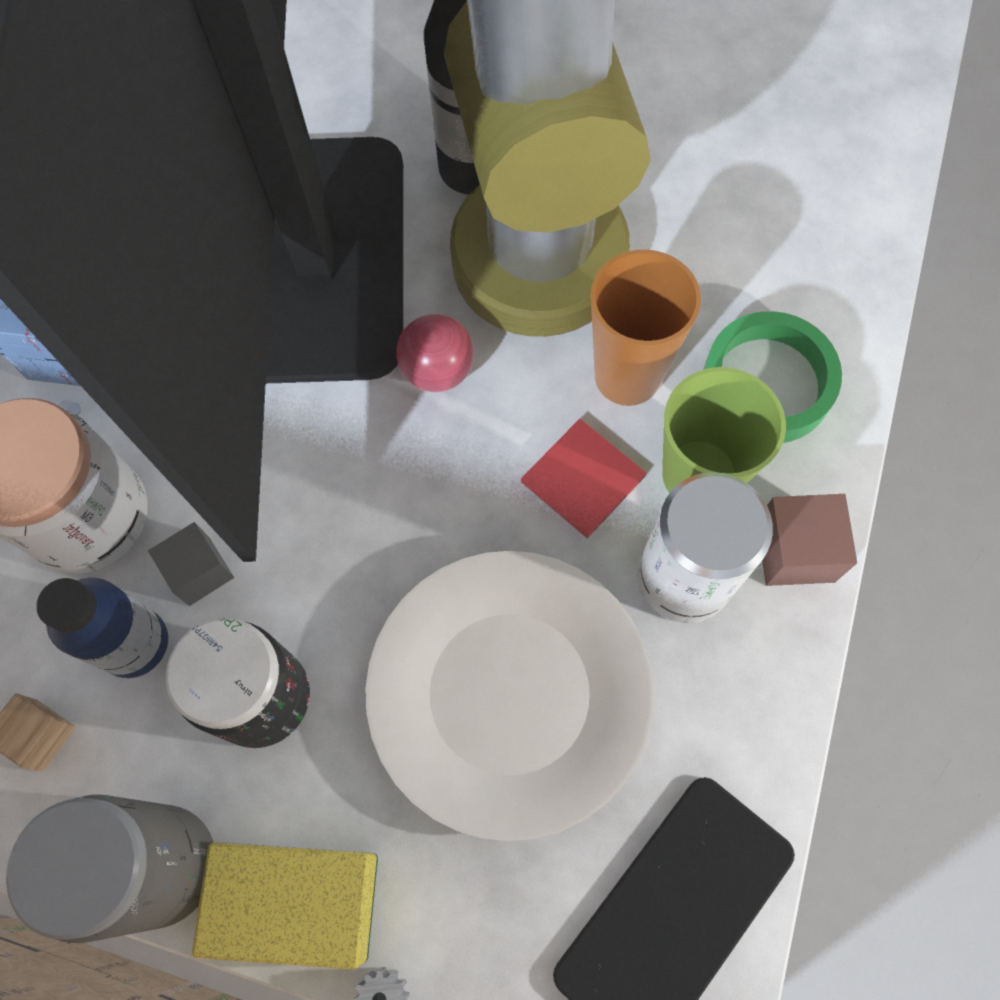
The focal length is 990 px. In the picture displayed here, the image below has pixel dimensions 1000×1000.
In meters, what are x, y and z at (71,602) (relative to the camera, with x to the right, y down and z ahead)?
(-0.250, 0.060, 0.579)

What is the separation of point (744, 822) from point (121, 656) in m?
0.41

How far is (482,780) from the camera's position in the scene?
25.33 inches

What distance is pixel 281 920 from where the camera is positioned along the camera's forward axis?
0.58 meters

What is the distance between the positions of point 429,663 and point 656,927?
218 millimetres

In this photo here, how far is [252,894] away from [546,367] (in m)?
0.41

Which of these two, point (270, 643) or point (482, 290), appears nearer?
point (270, 643)

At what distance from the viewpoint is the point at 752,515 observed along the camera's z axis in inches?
22.85

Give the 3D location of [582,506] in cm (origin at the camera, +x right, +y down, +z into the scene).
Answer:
(5.9, 0.5, 70.5)

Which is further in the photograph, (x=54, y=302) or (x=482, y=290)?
(x=482, y=290)

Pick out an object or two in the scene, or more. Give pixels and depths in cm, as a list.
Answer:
- sponge [286,906]: 58.8 cm
- jar [65,489]: 60.6 cm

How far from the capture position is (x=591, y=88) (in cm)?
56.4

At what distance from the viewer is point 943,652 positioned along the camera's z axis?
1.57 m

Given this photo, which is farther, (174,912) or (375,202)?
(375,202)

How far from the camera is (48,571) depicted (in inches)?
27.68

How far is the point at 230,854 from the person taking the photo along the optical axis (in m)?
0.60

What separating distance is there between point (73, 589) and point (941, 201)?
1.78 meters

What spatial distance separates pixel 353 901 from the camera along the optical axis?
588 mm
